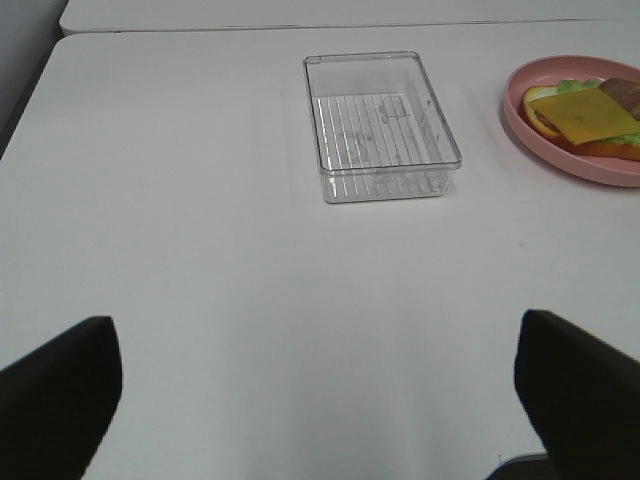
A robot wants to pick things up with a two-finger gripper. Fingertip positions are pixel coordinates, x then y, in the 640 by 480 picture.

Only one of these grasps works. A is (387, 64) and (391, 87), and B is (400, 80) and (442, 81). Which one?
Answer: A

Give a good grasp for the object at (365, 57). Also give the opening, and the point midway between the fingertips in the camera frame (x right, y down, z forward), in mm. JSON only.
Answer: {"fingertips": [[405, 118], [450, 119]], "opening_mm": 49, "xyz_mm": [120, -107, 537]}

